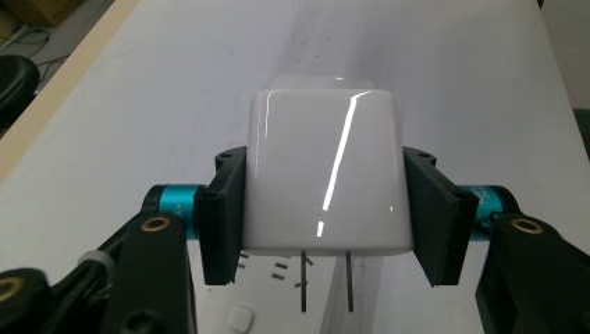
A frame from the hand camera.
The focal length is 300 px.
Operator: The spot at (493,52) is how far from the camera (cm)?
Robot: 27.0 centimetres.
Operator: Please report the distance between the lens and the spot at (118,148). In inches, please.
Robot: 11.7 inches.
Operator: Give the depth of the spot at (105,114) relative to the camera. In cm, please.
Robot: 32.7 centimetres.
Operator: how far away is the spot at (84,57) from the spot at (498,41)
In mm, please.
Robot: 496 millimetres.
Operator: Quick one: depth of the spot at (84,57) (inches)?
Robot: 16.1 inches.
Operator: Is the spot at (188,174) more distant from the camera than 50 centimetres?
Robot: No.
